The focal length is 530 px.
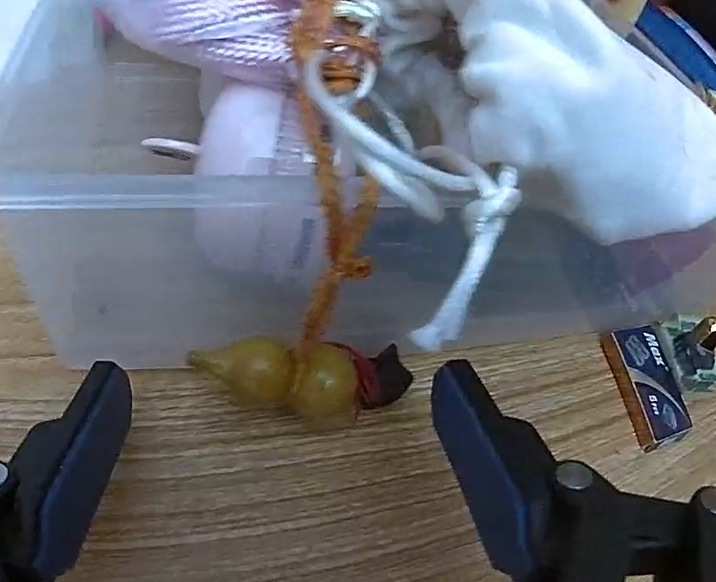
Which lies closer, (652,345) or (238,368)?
(238,368)

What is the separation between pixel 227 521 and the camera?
121mm

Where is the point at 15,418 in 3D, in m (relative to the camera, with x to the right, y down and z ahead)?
(-0.088, 0.036, 0.115)

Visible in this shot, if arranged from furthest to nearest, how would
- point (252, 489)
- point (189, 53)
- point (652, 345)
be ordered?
point (652, 345)
point (252, 489)
point (189, 53)

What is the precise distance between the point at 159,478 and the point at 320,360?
51mm

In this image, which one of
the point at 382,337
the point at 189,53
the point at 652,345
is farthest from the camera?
the point at 652,345

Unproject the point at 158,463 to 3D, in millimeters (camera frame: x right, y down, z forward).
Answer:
(-49, 45, 123)

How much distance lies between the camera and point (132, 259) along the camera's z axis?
0.303ft

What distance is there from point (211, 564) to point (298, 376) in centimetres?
5.2

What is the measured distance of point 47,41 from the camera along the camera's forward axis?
10.3cm

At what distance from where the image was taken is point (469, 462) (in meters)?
0.10

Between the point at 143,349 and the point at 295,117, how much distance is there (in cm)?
6.9

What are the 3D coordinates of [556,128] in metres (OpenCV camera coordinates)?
(0.030, -0.023, 0.073)

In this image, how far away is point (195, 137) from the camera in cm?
19.4

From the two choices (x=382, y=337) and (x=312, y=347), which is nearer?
(x=312, y=347)

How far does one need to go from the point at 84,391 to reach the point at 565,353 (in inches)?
6.28

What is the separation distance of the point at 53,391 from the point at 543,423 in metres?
0.15

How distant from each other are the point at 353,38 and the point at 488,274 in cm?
6.5

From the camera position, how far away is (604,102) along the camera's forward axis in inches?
2.80

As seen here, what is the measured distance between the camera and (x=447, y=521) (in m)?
0.14

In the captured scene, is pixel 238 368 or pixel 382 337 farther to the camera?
pixel 382 337

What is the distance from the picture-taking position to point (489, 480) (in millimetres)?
87

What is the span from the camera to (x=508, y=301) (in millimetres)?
148
